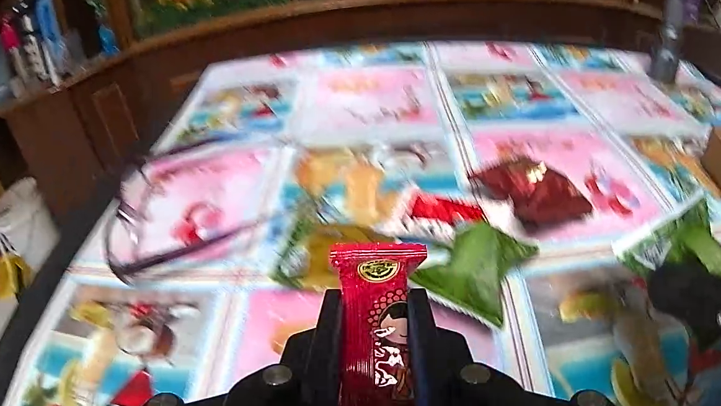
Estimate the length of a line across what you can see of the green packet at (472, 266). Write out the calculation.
Physical size ≈ 4.3 cm
Opposite edges: (452, 309), (492, 226)
Apparent size = √((492 − 452)² + (309 − 226)²) = 92 px
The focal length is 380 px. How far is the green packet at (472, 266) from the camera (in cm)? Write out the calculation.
Distance = focal length × physical size ÷ apparent size = 380 × 4.3 ÷ 92 = 17.8 cm
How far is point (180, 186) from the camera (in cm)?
28.9
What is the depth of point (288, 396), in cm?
7.6
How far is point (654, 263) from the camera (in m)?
0.113
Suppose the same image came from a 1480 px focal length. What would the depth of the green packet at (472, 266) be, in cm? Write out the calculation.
Distance = focal length × physical size ÷ apparent size = 1480 × 4.3 ÷ 92 = 69.2 cm
